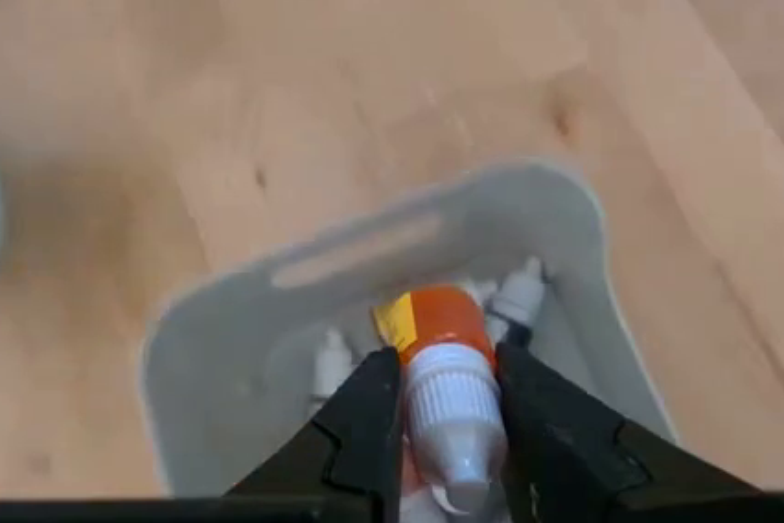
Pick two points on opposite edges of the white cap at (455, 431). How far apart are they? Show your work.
Physical span ~ 2.5 cm
Edge pixels: (443, 345), (468, 513)
Apparent span = sqrt((468 - 443)**2 + (513 - 345)**2) = 170 px
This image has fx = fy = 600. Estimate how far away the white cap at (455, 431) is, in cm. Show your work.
Depth = focal length * physical span / apparent span = 600 * 2.5 / 170 = 8.8 cm
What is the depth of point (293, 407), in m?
0.24
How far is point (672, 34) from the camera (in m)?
0.25
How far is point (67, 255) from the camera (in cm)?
27.6
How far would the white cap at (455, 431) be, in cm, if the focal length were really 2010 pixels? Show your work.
Depth = focal length * physical span / apparent span = 2010 * 2.5 / 170 = 29.6 cm
